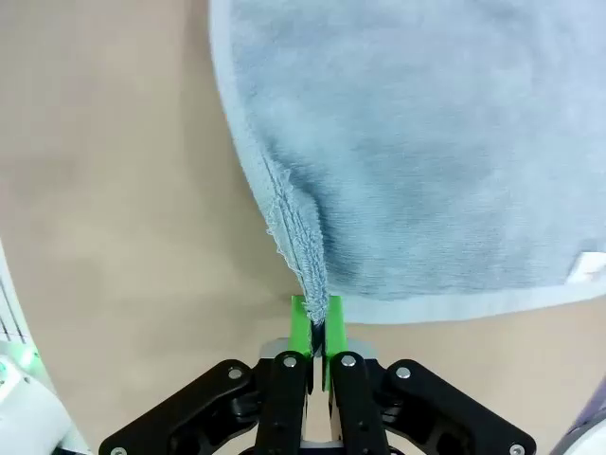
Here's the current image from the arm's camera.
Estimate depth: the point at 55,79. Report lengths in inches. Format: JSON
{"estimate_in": 4.9}
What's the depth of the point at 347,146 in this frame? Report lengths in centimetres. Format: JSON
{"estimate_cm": 15.5}
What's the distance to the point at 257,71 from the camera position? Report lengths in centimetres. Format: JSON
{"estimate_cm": 13.8}
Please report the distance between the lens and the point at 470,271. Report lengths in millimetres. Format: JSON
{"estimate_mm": 192}
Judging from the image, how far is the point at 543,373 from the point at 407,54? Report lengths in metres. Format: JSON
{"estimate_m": 0.301}
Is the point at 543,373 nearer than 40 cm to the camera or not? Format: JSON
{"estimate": true}
